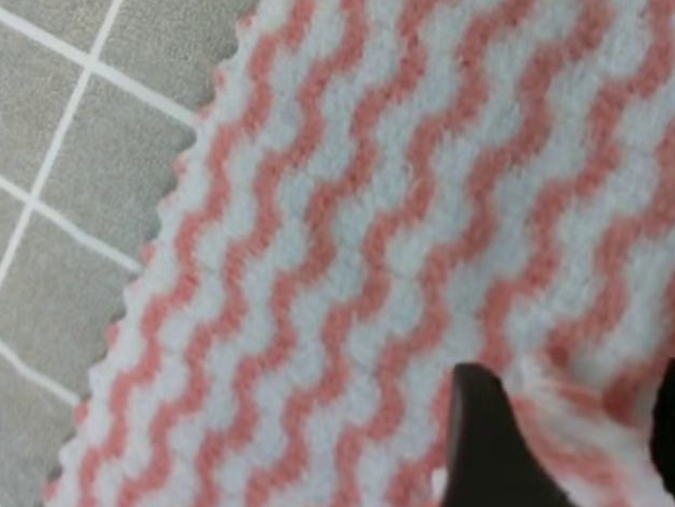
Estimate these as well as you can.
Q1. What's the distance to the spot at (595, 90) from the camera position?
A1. 13.2cm.

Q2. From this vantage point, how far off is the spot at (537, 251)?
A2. 13.4cm.

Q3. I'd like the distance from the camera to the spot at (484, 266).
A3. 13.7cm.

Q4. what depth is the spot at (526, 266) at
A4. 13.5cm.

